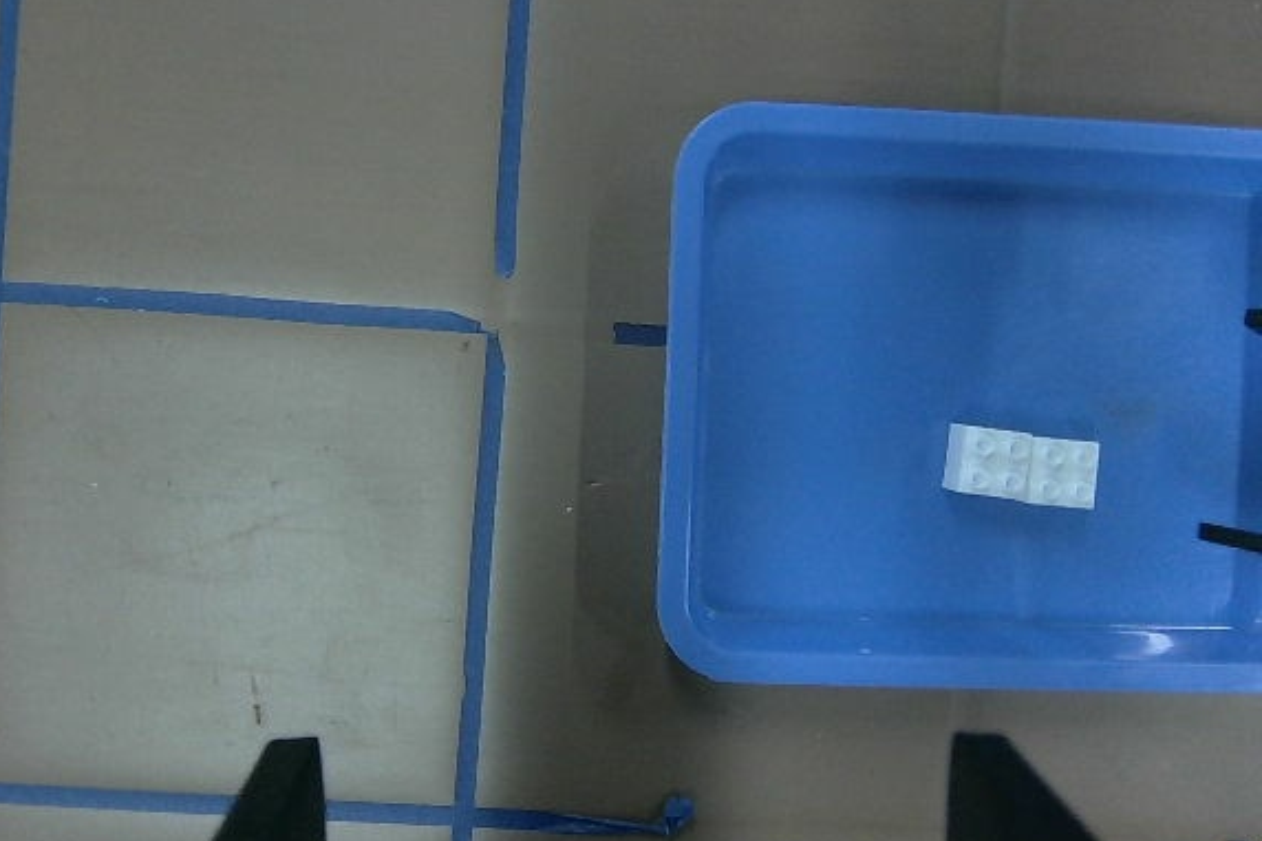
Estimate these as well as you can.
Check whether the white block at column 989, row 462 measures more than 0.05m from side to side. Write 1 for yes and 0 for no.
0

